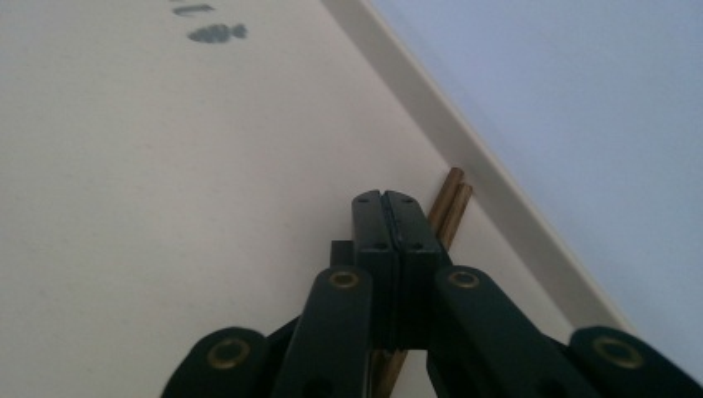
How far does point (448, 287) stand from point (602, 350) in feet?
0.083

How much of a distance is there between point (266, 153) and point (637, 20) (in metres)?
0.167

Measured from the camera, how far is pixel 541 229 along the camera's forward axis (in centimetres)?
10.8

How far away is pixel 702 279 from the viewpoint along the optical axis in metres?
0.123

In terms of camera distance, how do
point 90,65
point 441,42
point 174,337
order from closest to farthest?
point 174,337, point 90,65, point 441,42

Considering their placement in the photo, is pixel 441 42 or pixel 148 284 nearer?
pixel 148 284

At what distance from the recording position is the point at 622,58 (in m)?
0.147

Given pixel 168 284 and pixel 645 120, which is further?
pixel 645 120

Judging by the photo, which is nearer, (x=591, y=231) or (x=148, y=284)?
(x=148, y=284)

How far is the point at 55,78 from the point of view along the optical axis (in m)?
0.118

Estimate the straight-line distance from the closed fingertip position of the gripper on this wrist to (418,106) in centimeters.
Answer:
4.2

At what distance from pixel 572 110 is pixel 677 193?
1.88 inches

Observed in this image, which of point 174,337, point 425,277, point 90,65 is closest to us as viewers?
point 425,277

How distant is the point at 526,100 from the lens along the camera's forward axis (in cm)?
13.7

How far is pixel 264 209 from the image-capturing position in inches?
4.40

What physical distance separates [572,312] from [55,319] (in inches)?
5.82

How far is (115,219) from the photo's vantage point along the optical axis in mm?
107

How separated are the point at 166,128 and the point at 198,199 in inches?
1.06

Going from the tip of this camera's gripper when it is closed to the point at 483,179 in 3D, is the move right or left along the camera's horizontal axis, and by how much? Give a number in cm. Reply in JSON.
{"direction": "right", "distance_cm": 3.3}

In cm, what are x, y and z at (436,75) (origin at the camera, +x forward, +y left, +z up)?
(13.6, -3.2, 4.7)

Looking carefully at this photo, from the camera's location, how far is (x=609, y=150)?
0.440 ft

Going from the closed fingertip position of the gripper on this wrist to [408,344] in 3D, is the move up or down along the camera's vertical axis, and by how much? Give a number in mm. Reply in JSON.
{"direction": "down", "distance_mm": 26}

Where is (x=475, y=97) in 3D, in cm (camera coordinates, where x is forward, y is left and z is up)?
(13.5, -4.6, 3.8)

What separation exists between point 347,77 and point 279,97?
2.5 centimetres

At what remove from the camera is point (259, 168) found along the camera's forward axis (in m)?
0.115

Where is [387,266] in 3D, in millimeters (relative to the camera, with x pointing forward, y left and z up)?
(76, -8, -14)

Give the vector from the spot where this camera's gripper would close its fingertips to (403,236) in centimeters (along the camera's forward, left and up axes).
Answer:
(-3.2, -0.3, -0.2)
